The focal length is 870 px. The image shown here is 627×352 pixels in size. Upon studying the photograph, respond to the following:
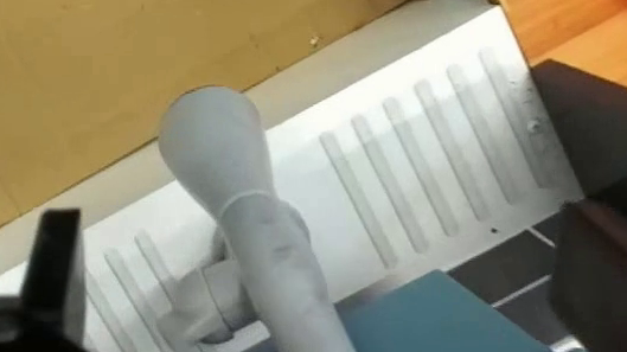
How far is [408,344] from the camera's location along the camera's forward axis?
368mm

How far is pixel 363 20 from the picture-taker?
0.554 m

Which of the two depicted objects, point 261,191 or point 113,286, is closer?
point 261,191

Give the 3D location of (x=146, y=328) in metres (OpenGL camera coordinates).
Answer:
(-0.091, -0.084, -0.471)

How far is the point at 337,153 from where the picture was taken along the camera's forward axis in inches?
18.36

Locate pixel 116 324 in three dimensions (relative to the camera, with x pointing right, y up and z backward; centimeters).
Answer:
(-10.7, -8.1, -46.8)

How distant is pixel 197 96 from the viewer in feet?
0.964

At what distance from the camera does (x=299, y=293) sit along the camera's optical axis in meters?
0.227

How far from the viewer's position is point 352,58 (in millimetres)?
503

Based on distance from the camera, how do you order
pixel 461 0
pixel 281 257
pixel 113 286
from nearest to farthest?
pixel 281 257 → pixel 113 286 → pixel 461 0

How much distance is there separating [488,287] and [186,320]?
155 mm

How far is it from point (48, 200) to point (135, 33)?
123 mm

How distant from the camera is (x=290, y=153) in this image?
18.14 inches

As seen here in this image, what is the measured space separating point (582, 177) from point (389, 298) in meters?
0.142

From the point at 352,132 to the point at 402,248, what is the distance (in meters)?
0.072

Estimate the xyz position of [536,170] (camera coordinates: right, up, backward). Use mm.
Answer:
(117, 4, -490)

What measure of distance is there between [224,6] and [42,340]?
1.439ft

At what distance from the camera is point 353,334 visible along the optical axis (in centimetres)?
39.8

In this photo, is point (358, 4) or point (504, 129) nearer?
point (504, 129)

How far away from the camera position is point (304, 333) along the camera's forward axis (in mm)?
224

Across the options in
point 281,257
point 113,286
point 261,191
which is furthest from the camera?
point 113,286

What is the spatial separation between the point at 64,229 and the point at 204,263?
1.088 ft
